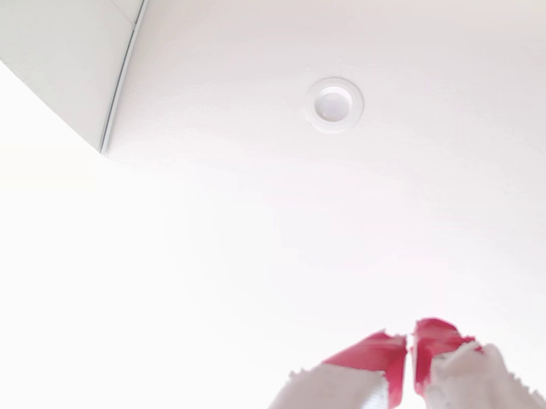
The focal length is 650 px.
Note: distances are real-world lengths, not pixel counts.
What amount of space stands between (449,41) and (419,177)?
22.6cm

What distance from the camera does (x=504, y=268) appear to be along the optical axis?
83.9 cm

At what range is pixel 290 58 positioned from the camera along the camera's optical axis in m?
0.95

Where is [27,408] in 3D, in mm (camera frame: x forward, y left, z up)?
(866, 387, -307)

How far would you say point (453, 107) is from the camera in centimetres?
90.4

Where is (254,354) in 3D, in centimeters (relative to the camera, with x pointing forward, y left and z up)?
(85.0, 2.7, -20.1)

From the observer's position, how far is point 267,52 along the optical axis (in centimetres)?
95.6

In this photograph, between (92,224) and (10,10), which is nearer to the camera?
(10,10)

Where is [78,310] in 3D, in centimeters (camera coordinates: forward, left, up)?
(89.3, 28.9, -15.4)

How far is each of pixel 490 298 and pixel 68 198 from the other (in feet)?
2.07

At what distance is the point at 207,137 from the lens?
93.2cm

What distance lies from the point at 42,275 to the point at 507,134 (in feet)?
2.37

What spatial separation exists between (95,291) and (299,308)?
29.8 cm

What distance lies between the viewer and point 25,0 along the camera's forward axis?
0.67m

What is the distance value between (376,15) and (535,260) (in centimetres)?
44.0

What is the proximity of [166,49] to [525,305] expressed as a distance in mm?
658

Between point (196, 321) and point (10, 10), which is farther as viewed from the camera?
point (196, 321)

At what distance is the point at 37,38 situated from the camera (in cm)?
71.4

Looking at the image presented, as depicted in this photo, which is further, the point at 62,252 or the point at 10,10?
the point at 62,252

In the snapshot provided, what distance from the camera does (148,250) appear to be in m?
0.90

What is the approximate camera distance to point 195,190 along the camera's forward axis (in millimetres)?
914
